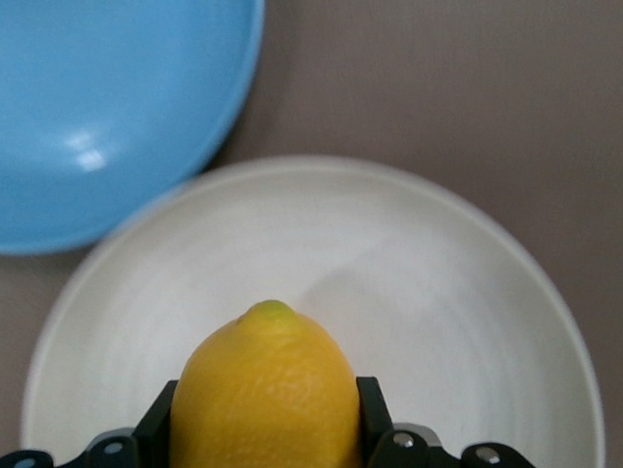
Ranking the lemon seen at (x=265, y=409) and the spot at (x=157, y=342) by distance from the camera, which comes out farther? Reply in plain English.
In terms of distance to the camera, between the lemon seen at (x=265, y=409) and the spot at (x=157, y=342) the larger belongs to the spot at (x=157, y=342).

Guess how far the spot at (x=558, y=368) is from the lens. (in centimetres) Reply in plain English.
Seen from the camera, the spot at (x=558, y=368) lies at a depth of 17.7 centimeters.

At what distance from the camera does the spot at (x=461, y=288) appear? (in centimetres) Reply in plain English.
The z-distance from the camera to the spot at (x=461, y=288) is 18.6 centimeters.

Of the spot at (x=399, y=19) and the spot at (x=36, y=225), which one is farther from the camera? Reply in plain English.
Between the spot at (x=36, y=225) and the spot at (x=399, y=19), the one lying at greater depth is the spot at (x=399, y=19).

